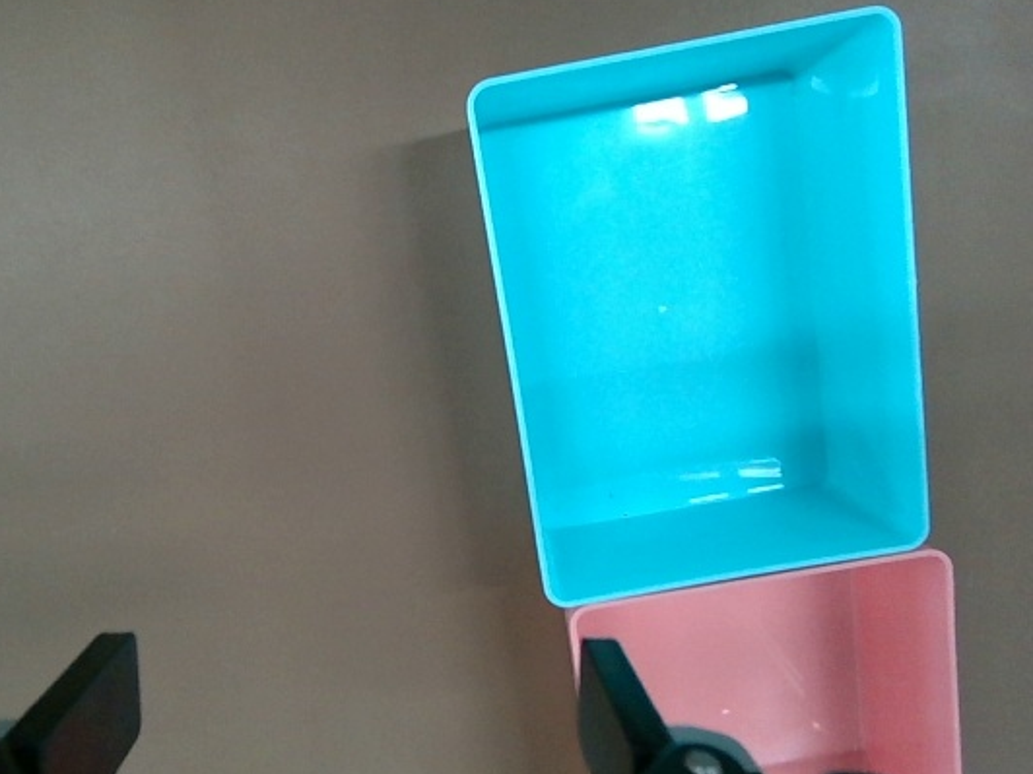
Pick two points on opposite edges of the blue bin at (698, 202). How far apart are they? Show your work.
Actual size ≈ 25.3 cm
Edges: (506, 341), (913, 276)
Size in pixels = √((913 − 506)² + (341 − 276)²) = 412 px
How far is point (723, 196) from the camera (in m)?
0.52
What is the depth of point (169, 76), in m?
0.51
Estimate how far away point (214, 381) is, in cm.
54.8
